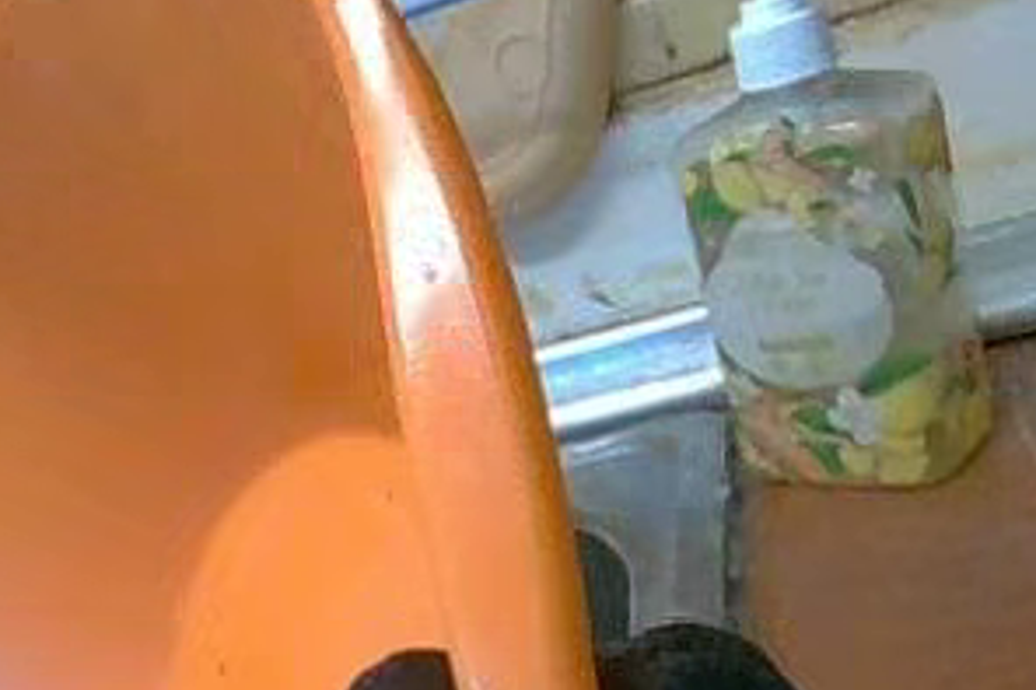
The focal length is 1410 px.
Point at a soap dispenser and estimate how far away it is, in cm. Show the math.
Location: (827, 302)
Opposite edges: (688, 214), (950, 171)
Apparent size = sqrt((950 - 688)^2 + (214 - 171)^2) = 266 px
Physical size ≈ 8.0 cm
Depth = focal length * physical size / apparent size = 1410 * 8.0 / 266 = 42.4 cm
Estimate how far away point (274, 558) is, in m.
0.202
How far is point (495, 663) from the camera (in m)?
0.078
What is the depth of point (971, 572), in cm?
40.0
